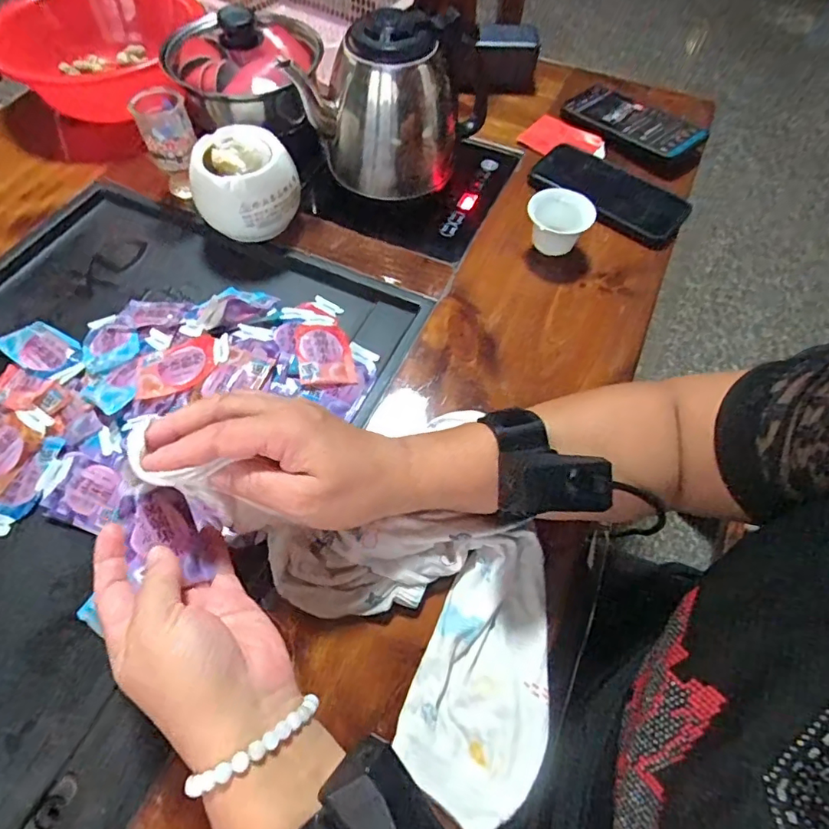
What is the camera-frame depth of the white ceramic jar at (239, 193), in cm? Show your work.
Edges: (244, 124), (244, 243)
Real span parallel to the image plane ≈ 11.5 cm
Span in the image = 243 - 124 = 119 px
Focal length ≈ 530 px
Distance = focal length * real span / span in the image = 530 * 11.5 / 119 = 51.2 cm
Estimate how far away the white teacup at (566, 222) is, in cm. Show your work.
Edges: (527, 214), (597, 214)
Real span parallel to the image plane ≈ 6.7 cm
Span in the image = 597 - 527 = 70 px
Distance = focal length * real span / span in the image = 530 * 6.7 / 70 = 50.7 cm
